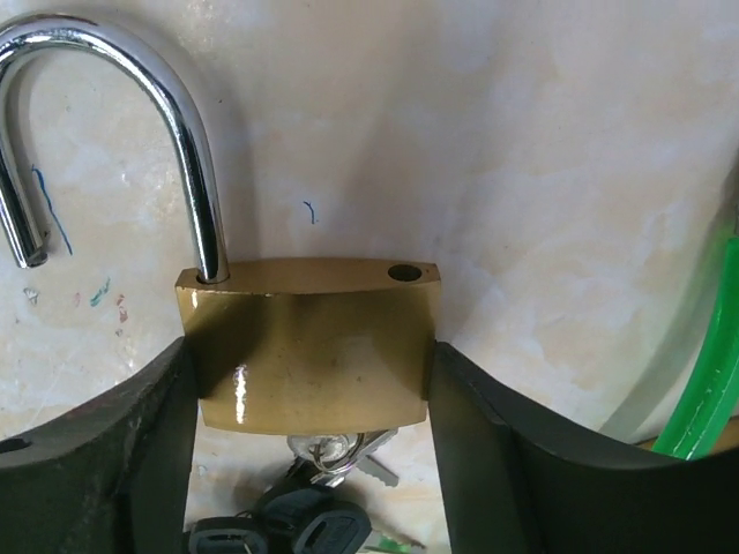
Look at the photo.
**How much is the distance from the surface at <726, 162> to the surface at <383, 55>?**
9.2 cm

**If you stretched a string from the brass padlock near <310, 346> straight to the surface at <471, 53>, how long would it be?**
7.9 cm

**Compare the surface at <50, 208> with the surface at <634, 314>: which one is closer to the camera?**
the surface at <50, 208>

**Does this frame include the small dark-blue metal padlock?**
no

